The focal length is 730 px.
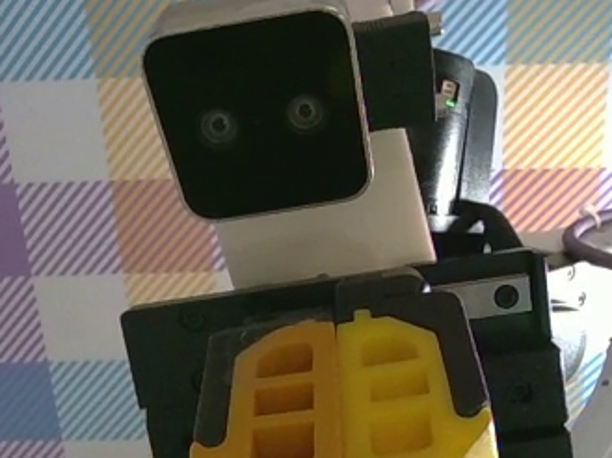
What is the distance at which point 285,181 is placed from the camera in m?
0.163

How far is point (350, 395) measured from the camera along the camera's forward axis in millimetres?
123

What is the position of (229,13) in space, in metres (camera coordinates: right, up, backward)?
(-0.015, 0.042, -0.151)

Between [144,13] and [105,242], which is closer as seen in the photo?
[144,13]

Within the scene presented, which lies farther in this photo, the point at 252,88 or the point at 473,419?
the point at 252,88

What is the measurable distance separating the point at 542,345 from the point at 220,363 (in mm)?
81

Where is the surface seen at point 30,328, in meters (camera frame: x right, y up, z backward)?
(-0.267, -0.098, -0.722)

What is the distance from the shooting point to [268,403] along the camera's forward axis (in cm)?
12.8

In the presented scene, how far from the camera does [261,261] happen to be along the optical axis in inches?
7.12

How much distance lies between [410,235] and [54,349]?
621mm

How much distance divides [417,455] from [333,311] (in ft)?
0.177

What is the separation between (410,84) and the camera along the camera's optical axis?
0.157m

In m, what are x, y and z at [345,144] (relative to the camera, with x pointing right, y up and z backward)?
(0.009, 0.018, -0.159)

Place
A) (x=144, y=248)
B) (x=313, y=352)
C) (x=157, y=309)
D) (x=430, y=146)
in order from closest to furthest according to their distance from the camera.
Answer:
(x=313, y=352), (x=157, y=309), (x=430, y=146), (x=144, y=248)

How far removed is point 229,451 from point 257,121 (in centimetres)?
7.1

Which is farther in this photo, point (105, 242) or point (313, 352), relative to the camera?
point (105, 242)

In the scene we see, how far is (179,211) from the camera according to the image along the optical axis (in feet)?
2.238

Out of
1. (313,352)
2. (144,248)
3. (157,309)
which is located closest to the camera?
(313,352)

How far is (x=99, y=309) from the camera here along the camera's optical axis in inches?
28.00

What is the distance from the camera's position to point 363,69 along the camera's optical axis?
155mm

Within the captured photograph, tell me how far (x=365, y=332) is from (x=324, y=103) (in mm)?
48

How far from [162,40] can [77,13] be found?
54.4 cm

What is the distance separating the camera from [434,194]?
0.771ft
